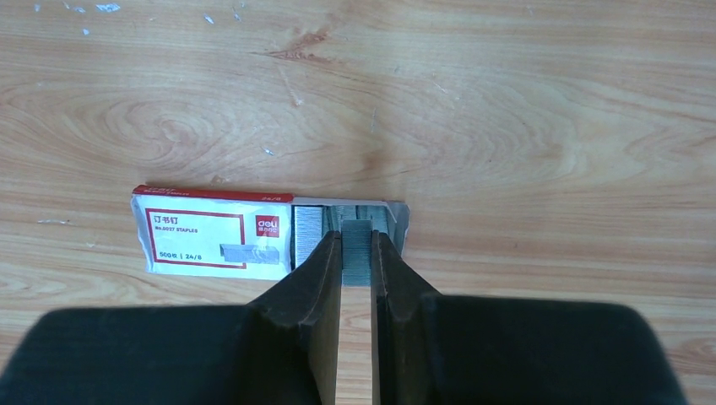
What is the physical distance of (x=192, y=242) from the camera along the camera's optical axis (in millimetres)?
158

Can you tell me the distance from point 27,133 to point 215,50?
0.093m

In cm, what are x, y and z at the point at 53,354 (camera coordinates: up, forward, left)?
(-1.3, 3.1, 2.6)

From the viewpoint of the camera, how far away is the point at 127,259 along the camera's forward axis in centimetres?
17.6

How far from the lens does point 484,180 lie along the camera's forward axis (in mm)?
157

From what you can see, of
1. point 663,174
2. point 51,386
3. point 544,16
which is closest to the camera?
point 51,386

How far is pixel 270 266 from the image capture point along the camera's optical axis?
162 mm

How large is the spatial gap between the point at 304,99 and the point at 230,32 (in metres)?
0.037

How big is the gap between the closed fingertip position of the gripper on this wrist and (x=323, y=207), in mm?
18

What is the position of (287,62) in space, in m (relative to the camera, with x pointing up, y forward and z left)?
(0.054, 0.141, 0.026)

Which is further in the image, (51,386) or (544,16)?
(544,16)

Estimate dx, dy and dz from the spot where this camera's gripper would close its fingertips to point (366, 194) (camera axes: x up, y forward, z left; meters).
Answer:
(0.021, 0.011, -0.011)

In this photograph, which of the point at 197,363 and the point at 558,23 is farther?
the point at 558,23

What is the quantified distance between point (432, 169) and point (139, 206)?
0.411 ft

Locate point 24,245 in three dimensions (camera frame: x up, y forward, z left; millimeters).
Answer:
(-22, 174, 160)

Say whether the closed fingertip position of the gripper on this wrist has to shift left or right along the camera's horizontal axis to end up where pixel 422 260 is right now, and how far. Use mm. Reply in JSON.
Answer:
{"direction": "right", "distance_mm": 38}

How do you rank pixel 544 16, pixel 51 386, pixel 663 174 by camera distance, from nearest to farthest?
pixel 51 386
pixel 544 16
pixel 663 174

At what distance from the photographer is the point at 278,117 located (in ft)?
0.489

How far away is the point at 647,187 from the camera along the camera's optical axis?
15.6 cm

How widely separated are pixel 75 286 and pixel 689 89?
0.290 meters

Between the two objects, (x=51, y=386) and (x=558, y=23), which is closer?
(x=51, y=386)

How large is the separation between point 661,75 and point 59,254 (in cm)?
27.7

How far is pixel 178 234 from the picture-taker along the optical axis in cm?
15.6

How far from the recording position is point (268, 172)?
158 mm

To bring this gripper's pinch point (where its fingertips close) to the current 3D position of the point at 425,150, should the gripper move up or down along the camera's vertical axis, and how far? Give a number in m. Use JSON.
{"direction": "up", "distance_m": 0.039}

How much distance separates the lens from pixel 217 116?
0.149m

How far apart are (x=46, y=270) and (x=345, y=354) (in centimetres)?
15.8
